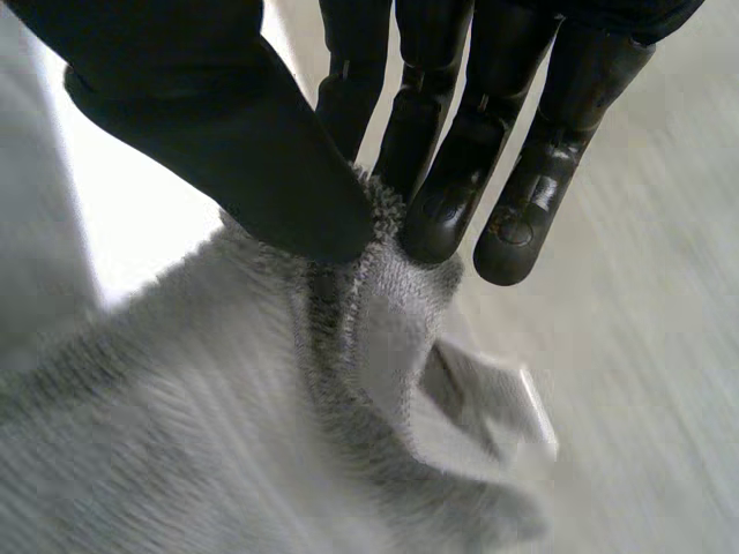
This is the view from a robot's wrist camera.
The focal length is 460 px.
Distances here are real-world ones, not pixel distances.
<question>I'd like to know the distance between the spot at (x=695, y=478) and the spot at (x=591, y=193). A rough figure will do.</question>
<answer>The spot at (x=695, y=478) and the spot at (x=591, y=193) are 343 millimetres apart.</answer>
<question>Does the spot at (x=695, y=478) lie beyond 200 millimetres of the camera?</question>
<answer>Yes</answer>
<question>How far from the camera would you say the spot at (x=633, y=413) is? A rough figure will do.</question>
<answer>The camera is separated from the spot at (x=633, y=413) by 525 millimetres.</answer>
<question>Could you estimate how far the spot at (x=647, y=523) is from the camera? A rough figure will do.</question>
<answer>From the viewpoint of this photo, the spot at (x=647, y=523) is 508 millimetres away.</answer>
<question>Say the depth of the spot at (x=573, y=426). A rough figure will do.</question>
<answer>The spot at (x=573, y=426) has a depth from the camera of 549 millimetres.</answer>
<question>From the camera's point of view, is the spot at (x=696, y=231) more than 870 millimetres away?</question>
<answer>No</answer>
